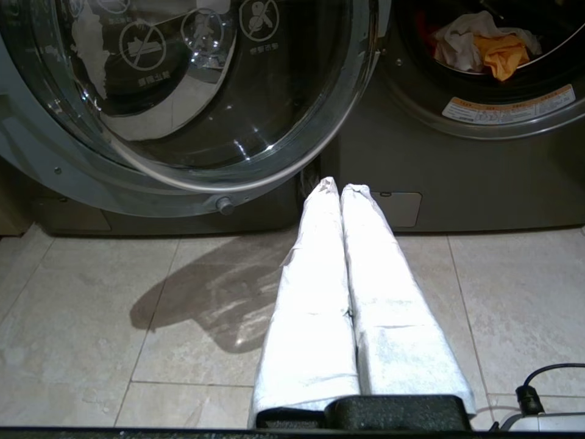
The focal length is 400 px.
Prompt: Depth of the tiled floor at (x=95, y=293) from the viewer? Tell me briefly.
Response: In camera coordinates, the tiled floor at (x=95, y=293) has a depth of 35.7in.

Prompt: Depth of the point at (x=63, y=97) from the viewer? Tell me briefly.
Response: In camera coordinates, the point at (x=63, y=97) has a depth of 16.7in.

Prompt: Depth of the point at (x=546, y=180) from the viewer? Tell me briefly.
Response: In camera coordinates, the point at (x=546, y=180) has a depth of 32.2in.

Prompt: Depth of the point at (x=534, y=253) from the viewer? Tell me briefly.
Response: In camera coordinates, the point at (x=534, y=253) has a depth of 35.3in.

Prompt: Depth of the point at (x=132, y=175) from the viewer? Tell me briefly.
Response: In camera coordinates, the point at (x=132, y=175) has a depth of 20.3in.

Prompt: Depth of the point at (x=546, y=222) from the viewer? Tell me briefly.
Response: In camera coordinates, the point at (x=546, y=222) has a depth of 35.9in.

